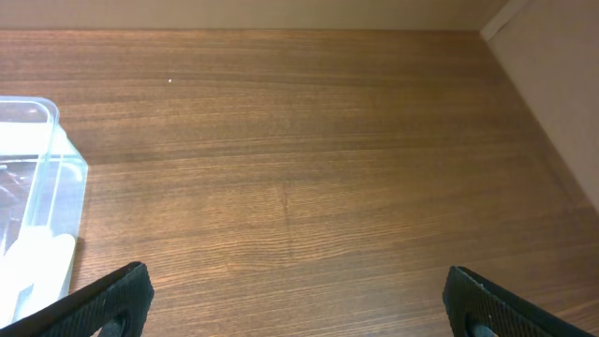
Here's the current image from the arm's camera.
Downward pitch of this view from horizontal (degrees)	61
